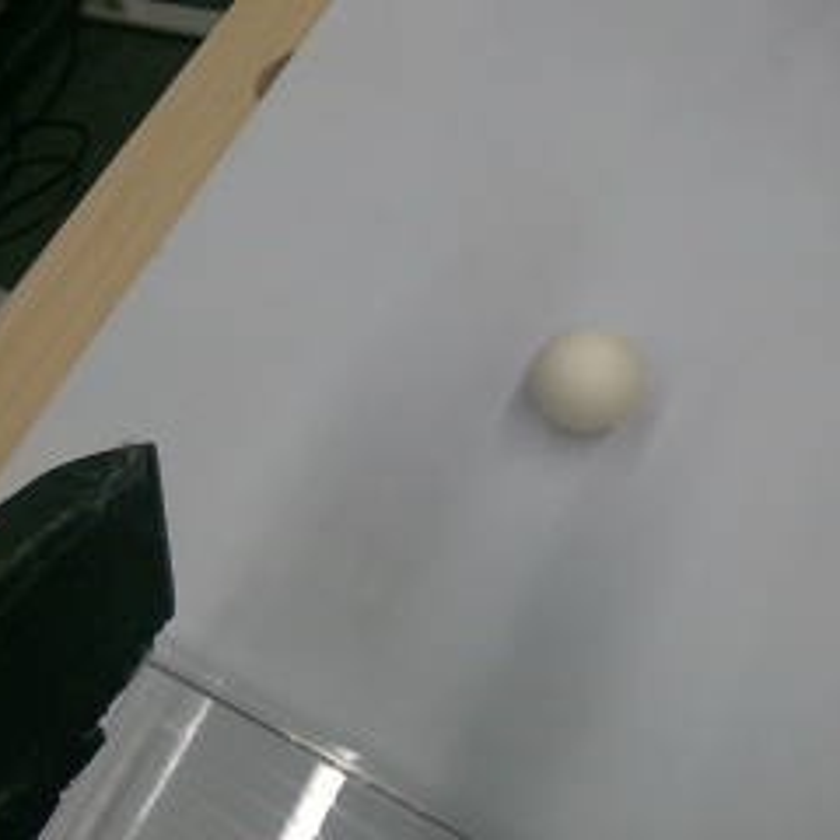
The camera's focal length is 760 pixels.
The white ball measures 3.8 cm across.
